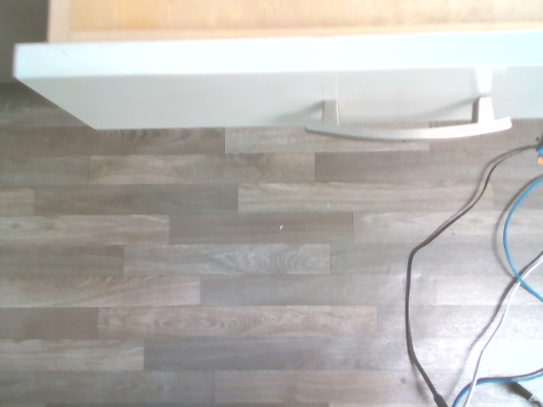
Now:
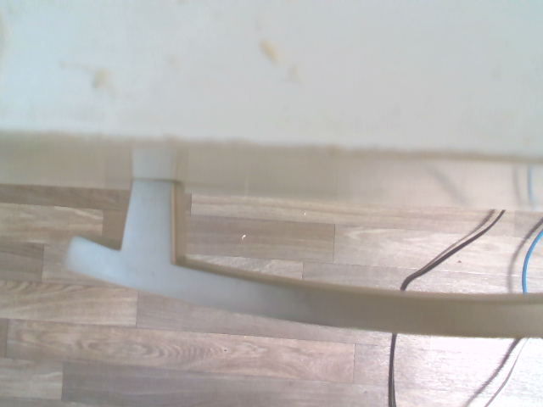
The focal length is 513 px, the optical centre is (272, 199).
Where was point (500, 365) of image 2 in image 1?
[494, 313]
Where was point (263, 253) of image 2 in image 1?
[297, 238]
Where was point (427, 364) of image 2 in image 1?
[435, 316]
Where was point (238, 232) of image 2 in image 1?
[277, 224]
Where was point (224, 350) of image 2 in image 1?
[272, 318]
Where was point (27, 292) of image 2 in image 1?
[112, 285]
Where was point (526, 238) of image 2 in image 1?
[504, 211]
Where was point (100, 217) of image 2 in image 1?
[167, 220]
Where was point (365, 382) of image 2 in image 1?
[387, 335]
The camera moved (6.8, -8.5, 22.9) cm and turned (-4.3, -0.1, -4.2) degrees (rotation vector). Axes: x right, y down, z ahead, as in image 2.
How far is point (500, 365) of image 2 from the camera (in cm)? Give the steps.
Same point in image 1: (494, 313)
Lens distortion: small
With the camera's turn undone = (494, 313) rotated by (4.3, 0.1, 4.2) degrees = (484, 289)
Shift in y = 289 - 365 = -76 px
Pixels from centre = 289 - 199 = 90 px
Depth = (focal length · move down - pixels from centre · move ahead) / shift = (513 · (-8.5) - 90 · 22.9) / (-76) = (-4360.5 - 2061) / (-76) = -6421.5 / (-76) = 84.5 cm
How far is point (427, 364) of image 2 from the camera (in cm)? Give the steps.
Same point in image 1: (435, 316)
Lens distortion: small
With the camera's turn undone = (435, 316) rotated by (4.3, 0.1, 4.2) degrees = (426, 288)
Shift in y = 288 - 364 = -76 px
Pixels from centre = 288 - 199 = 89 px
Depth = (focal length · move down - pixels from centre · move ahead) / shift = (513 · (-8.5) - 89 · 22.9) / (-76) = (-4360.5 - 2038.1) / (-76) = -6398.6 / (-76) = 84.2 cm
